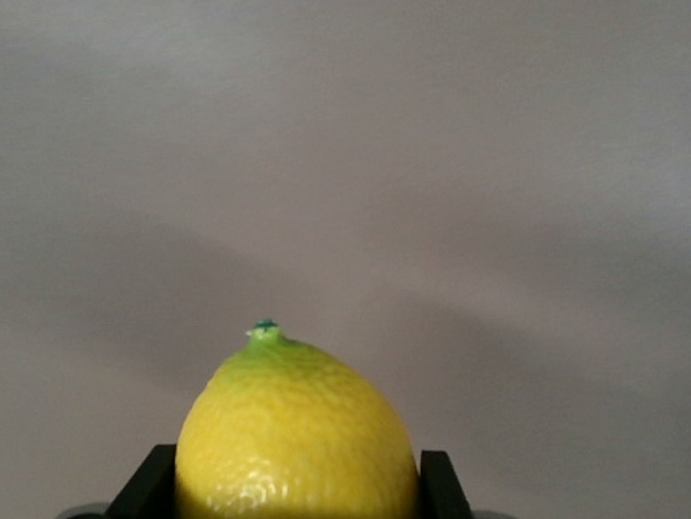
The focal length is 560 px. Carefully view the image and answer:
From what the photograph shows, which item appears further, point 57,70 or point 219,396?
point 57,70

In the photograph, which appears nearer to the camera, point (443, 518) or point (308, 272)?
point (443, 518)

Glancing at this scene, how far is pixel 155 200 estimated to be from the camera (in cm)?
27.6

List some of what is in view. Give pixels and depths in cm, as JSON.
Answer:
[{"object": "lemon", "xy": [297, 480], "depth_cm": 12.2}]

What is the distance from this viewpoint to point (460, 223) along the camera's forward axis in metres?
0.266

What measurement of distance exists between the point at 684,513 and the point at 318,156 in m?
0.260

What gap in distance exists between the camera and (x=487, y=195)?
10.33 inches

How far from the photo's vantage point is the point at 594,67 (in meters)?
0.247

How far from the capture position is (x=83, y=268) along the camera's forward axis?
0.941ft

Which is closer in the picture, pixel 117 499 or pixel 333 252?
pixel 117 499

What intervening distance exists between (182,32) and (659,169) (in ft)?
0.740

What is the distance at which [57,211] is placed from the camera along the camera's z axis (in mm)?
282

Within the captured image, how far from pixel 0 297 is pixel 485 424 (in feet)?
0.867

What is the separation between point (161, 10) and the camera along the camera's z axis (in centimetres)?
25.8

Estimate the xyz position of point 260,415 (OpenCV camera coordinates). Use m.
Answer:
(-0.020, 0.037, 0.131)

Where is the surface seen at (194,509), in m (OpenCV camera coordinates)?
(-0.035, 0.058, 0.127)

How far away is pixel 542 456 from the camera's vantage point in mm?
286

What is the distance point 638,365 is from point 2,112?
0.336 meters
